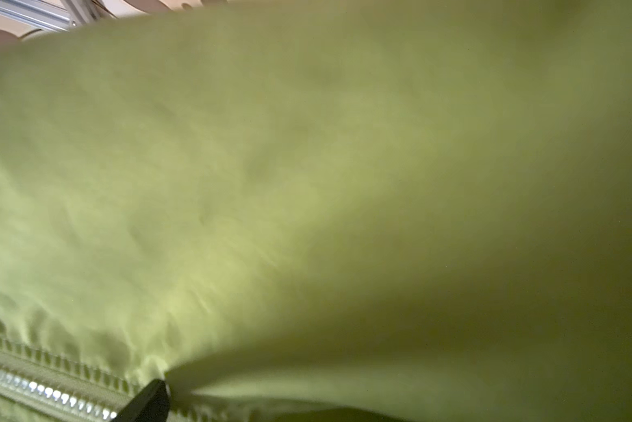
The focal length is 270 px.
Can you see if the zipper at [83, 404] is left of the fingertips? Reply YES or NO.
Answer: YES
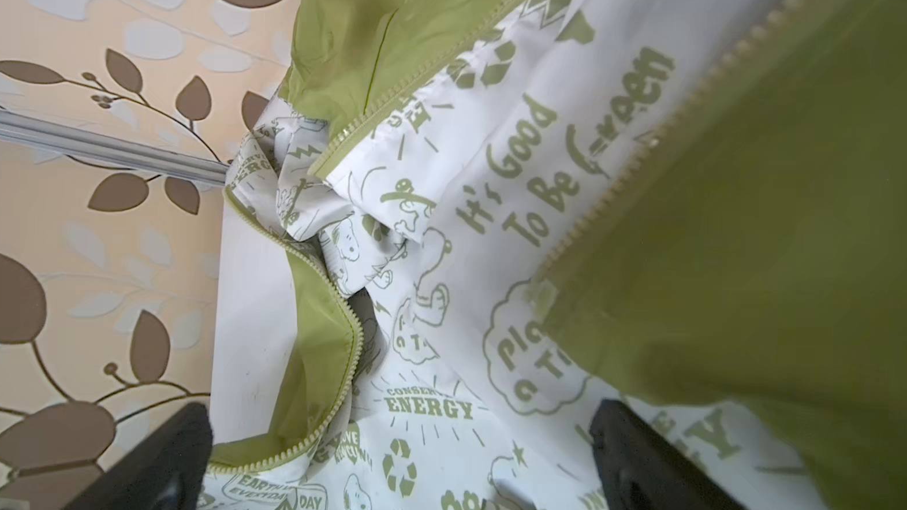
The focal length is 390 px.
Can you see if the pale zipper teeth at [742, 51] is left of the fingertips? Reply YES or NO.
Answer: NO
